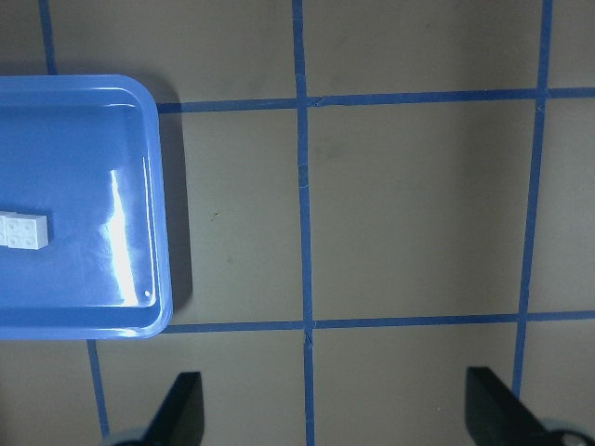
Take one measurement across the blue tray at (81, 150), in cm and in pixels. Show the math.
True span ≈ 26.4 cm
Edges: (85, 75), (85, 337)
Apparent span = 337 - 75 = 262 px
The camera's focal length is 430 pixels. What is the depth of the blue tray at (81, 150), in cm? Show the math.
Distance = focal length · true span / apparent span = 430 · 26.4 / 262 = 43.3 cm
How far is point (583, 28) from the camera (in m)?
0.411
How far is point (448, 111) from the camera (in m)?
0.429
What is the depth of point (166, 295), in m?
0.444
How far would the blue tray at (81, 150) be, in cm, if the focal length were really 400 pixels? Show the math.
Distance = focal length · true span / apparent span = 400 · 26.4 / 262 = 40.3 cm
